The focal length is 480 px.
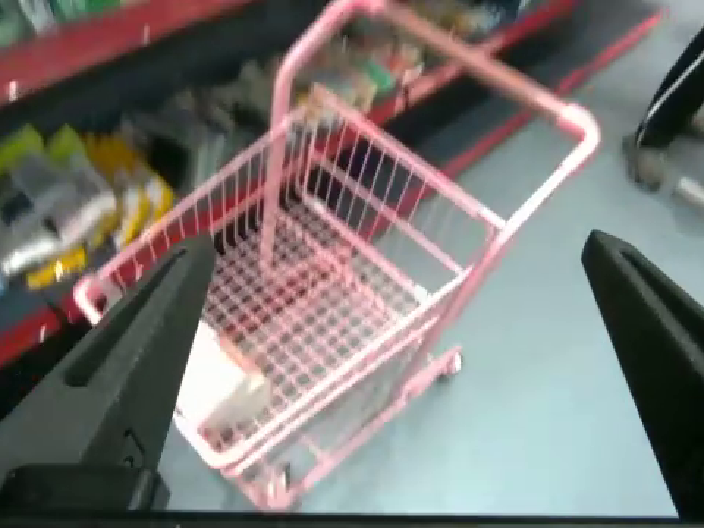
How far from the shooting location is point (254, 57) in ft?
3.740

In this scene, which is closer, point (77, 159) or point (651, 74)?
point (77, 159)

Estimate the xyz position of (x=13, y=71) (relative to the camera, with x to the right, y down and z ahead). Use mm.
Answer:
(-385, -220, 554)

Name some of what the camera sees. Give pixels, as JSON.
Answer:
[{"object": "pink cart", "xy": [376, 207]}]

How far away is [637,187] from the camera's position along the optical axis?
166.5 cm

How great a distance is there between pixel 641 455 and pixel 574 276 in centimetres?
52.2

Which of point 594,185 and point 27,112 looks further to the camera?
point 594,185

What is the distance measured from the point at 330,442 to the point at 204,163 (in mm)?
712

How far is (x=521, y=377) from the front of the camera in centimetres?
132.6

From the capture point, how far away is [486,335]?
54.17 inches

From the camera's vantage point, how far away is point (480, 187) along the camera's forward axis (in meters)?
1.694

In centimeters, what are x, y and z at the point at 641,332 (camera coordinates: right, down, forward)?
(6.7, 1.6, 11.0)

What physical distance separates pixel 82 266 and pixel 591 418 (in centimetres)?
126.5

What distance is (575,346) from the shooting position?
54.24 inches

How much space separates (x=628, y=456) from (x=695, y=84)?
120.7cm

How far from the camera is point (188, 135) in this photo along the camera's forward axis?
992 mm

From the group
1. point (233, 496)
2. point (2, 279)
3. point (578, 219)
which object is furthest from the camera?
point (578, 219)

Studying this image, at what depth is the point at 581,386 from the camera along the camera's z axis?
1.321m
